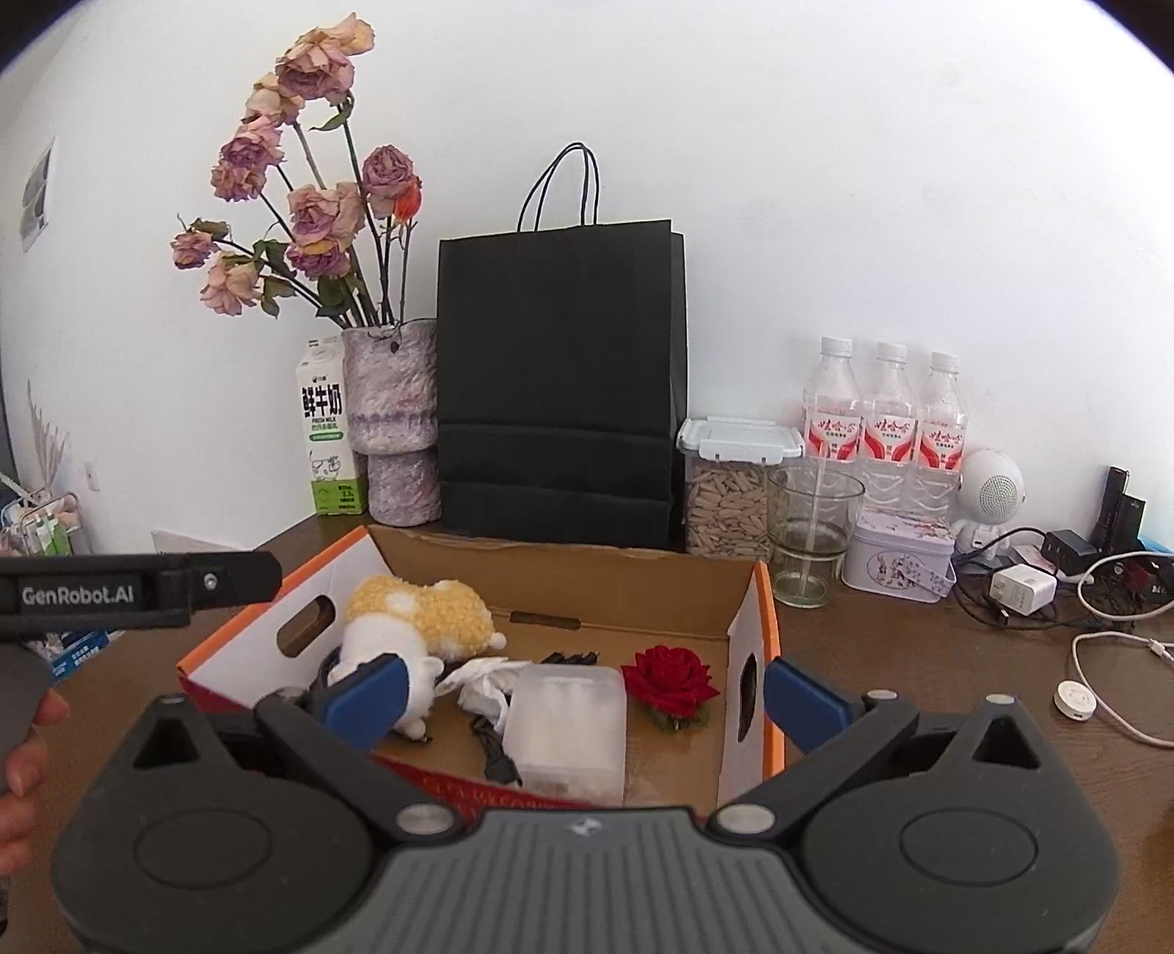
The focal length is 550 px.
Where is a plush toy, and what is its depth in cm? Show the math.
Position in the image: (454, 624)
Opposite edges: (362, 583), (505, 644)
Span in the image = sqrt((505 - 362)**2 + (644 - 583)**2) = 155 px
Real span ~ 10.8 cm
Distance from the camera = focal length * real span / span in the image = 550 * 10.8 / 155 = 38.3 cm
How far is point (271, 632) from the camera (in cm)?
32.4
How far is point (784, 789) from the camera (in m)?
0.06
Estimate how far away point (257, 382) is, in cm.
76.6
